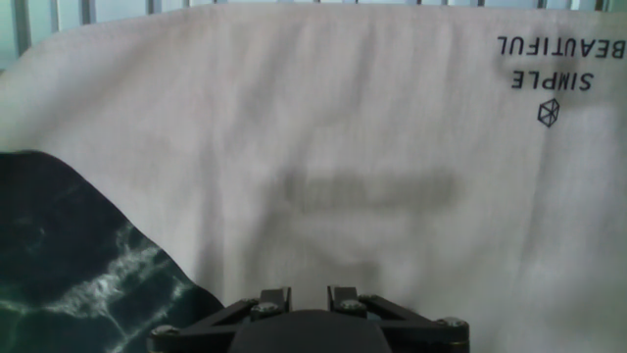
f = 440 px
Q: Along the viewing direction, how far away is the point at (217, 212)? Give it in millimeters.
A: Looks like 302 millimeters.
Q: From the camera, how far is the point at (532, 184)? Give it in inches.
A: The camera is 12.0 inches from the point at (532, 184).
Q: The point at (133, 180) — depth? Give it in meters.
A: 0.294 meters, roughly.
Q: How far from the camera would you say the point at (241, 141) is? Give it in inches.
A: The point at (241, 141) sits about 11.4 inches away.
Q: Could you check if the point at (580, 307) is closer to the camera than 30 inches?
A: Yes
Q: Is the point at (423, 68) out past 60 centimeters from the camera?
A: No
